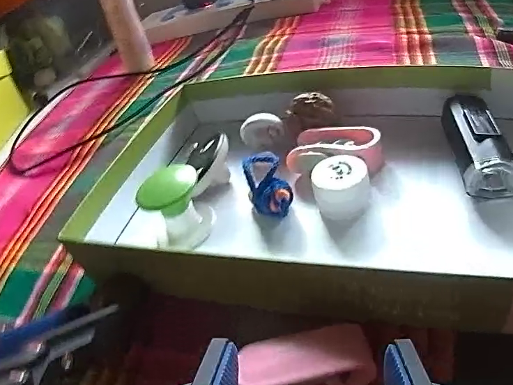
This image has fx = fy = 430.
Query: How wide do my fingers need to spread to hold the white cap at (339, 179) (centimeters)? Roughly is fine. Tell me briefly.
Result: Something like 3 cm.
